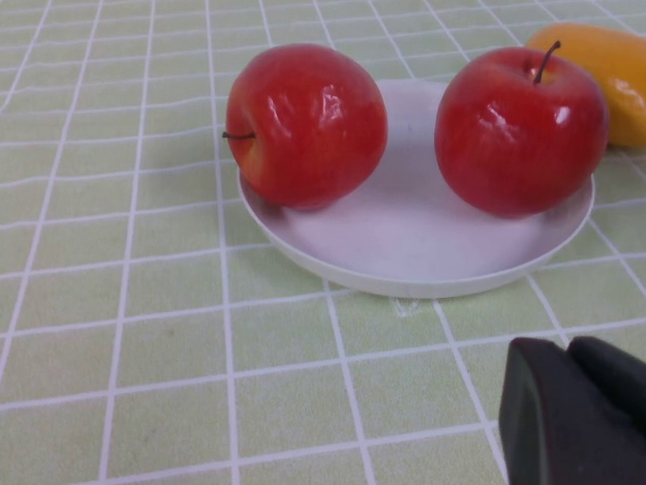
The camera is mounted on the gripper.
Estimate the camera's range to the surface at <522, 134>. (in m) Somewhere near 0.279 m.
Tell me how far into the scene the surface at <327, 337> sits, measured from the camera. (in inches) Looks like 10.8 in.
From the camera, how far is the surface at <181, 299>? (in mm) Somewhere near 294 mm.
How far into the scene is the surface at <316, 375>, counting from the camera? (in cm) Approximately 26.0 cm.
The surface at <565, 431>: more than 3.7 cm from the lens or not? Yes.
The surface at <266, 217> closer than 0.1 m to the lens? No.
